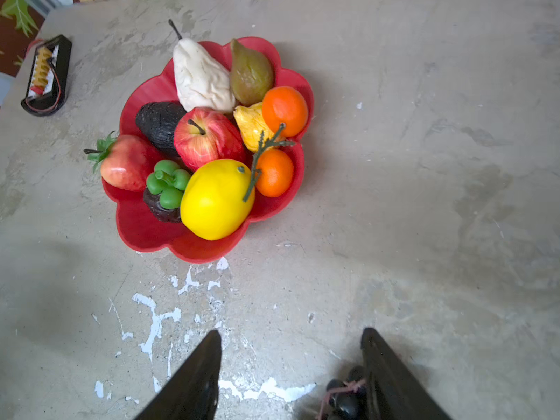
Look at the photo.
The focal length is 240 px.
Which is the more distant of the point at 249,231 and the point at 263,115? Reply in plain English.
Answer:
I think the point at 249,231.
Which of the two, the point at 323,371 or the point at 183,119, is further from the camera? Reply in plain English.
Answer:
Probably the point at 183,119.
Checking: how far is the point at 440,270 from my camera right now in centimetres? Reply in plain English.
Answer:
Estimated at 20.8 cm.
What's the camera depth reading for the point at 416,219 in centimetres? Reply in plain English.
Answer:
Its depth is about 22.5 cm.
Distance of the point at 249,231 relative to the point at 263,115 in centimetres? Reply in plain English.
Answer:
11.8 cm or so.
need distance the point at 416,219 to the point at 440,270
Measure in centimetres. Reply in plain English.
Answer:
It comes to 4.7 cm.
